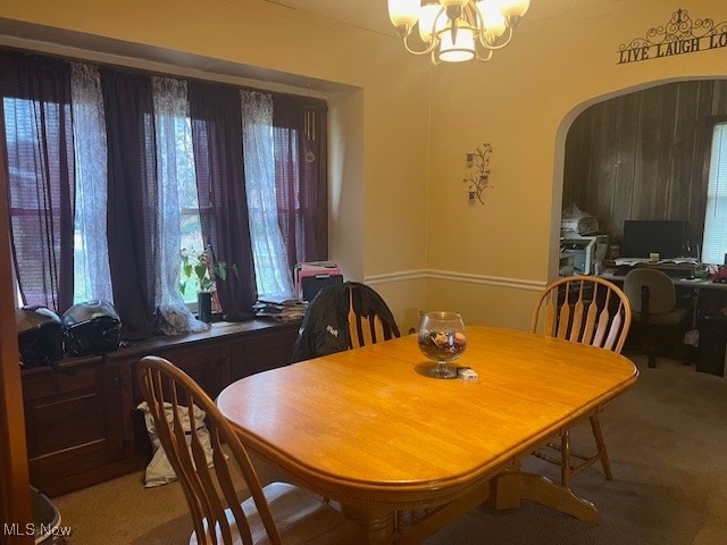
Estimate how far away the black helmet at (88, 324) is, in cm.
259.8
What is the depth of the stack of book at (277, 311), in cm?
349.6
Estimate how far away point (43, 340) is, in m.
2.445
